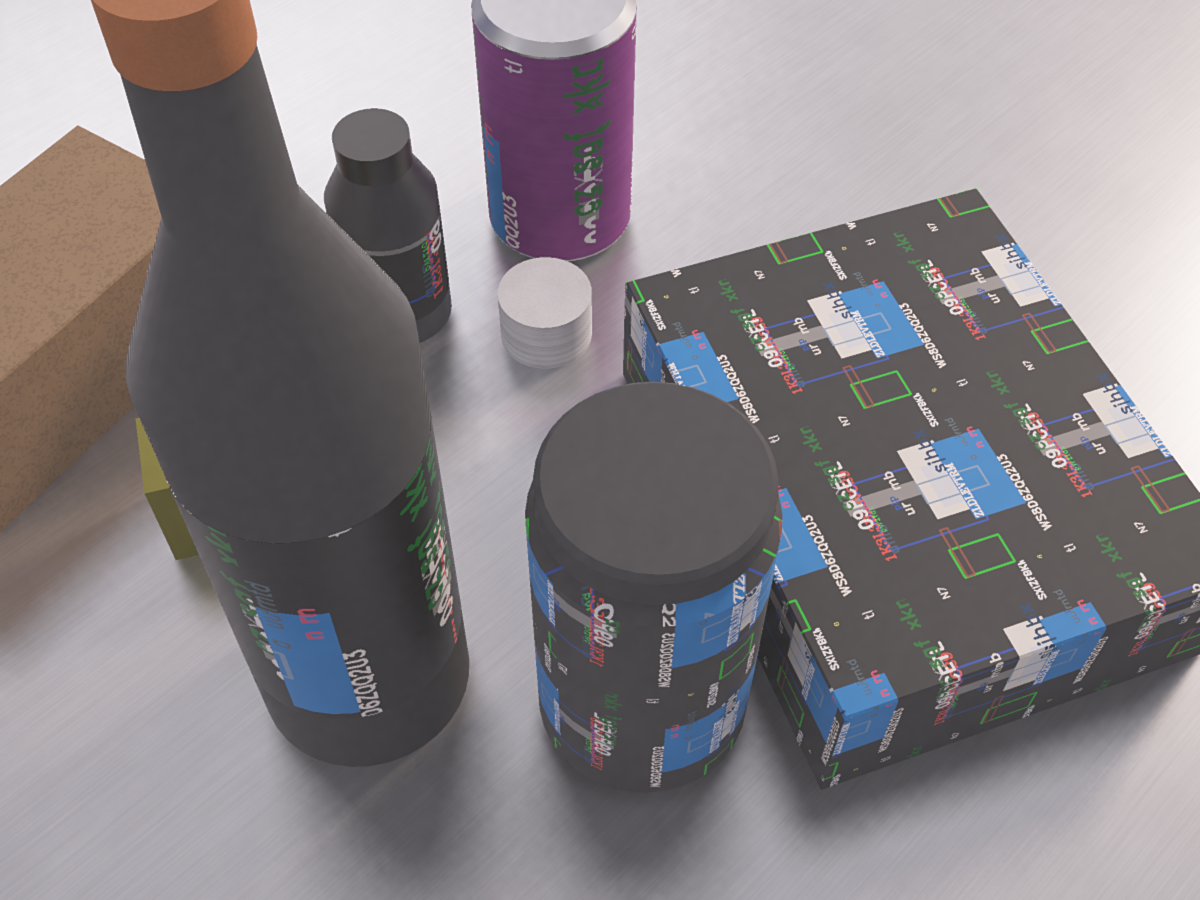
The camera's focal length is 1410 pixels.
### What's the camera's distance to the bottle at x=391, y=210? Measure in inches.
~21.7 in

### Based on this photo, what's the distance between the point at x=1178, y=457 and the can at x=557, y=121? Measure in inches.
~11.4 in

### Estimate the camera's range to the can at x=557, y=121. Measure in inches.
~22.4 in

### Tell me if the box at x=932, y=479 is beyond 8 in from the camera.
Yes

